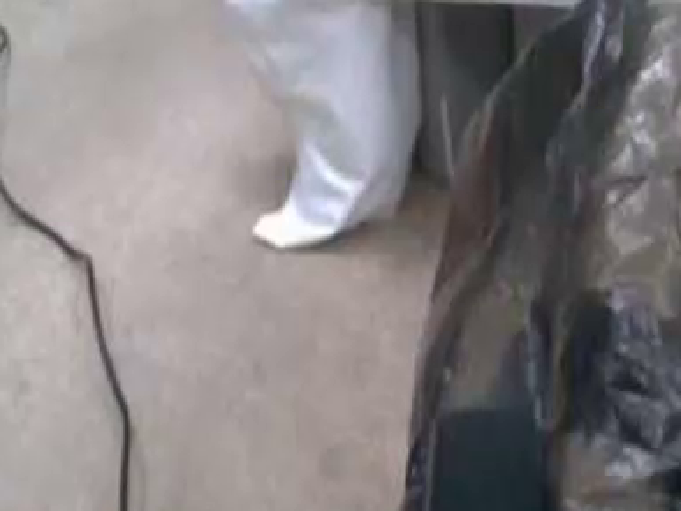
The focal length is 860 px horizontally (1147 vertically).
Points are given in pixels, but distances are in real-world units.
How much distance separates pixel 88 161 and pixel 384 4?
1.466ft

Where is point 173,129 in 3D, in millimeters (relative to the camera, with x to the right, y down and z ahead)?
(-199, -113, 1120)

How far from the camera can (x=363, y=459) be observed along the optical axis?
72.5cm

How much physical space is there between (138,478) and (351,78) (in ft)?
1.099

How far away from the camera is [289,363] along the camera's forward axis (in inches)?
32.21

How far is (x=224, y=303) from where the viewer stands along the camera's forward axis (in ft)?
2.907

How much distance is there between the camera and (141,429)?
2.592ft

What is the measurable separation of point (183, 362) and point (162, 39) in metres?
0.542

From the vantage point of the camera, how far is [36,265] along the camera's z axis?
97.2 cm

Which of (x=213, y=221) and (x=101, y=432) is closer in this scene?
(x=101, y=432)

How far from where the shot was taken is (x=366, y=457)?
727 millimetres

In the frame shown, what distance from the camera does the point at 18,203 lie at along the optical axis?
3.454 ft

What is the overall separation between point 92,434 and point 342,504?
24.0cm

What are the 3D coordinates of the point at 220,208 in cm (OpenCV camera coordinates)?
(-12.8, -3.7, 99.8)

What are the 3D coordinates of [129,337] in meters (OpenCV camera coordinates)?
(-0.200, 0.061, 0.874)

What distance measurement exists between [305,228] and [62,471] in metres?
0.297

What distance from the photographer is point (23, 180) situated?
108.5 centimetres

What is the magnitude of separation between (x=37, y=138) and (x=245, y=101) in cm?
25.2

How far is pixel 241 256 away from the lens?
934mm
